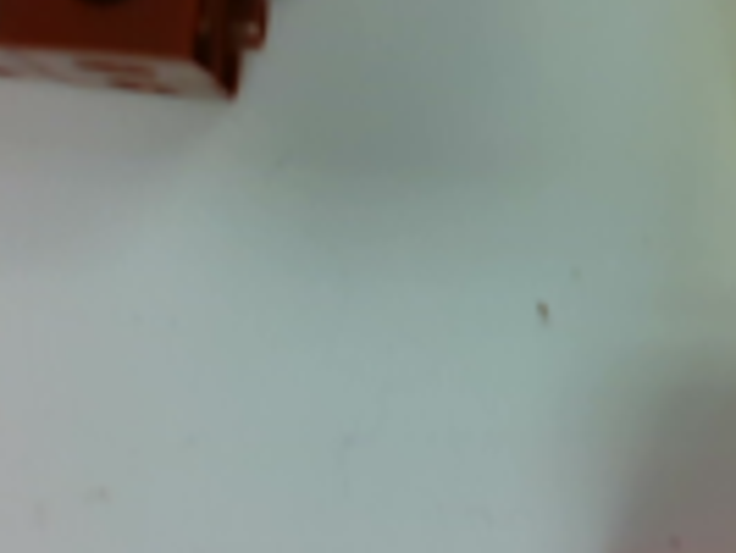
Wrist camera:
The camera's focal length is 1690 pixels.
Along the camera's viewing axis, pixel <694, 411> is 21.1 cm out.
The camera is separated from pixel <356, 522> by 21.3 cm.
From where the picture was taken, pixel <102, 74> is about 19.7 cm away.
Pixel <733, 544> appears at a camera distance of 21.1 cm.
